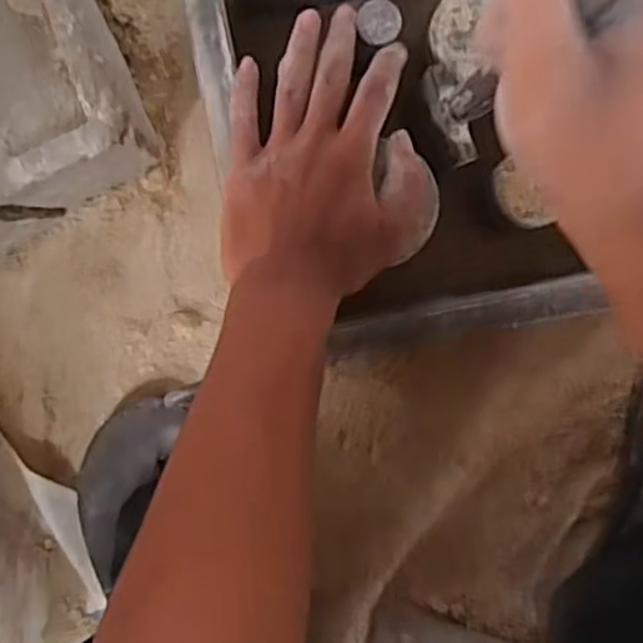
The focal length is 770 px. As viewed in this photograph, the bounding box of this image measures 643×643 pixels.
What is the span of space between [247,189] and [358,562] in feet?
1.044

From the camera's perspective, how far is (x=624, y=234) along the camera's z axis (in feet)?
0.907

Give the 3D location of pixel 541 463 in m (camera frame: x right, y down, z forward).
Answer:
(0.160, 0.104, 0.586)

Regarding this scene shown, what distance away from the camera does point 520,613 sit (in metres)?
0.588

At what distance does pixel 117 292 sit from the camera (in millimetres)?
561

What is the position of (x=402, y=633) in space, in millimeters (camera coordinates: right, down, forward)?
(54, 211, 540)

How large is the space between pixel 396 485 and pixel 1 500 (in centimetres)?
30.1

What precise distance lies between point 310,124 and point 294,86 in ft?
0.084

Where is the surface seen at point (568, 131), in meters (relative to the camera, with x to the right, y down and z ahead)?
(0.081, -0.063, 0.259)

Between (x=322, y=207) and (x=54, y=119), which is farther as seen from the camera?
(x=54, y=119)

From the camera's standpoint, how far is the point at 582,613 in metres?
0.552

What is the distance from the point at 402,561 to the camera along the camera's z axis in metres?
0.595

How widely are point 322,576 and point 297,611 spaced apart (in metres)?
0.335

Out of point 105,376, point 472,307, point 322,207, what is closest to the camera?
point 322,207

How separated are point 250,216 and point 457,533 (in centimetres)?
31.2

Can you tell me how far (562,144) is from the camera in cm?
26.2

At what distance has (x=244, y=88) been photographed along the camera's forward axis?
16.72 inches

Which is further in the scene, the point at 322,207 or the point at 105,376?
the point at 105,376

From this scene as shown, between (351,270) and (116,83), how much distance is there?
0.198m

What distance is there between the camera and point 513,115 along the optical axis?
26.6 cm

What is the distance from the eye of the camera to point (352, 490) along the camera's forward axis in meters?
0.590

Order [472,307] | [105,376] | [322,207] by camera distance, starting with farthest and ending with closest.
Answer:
[105,376]
[472,307]
[322,207]
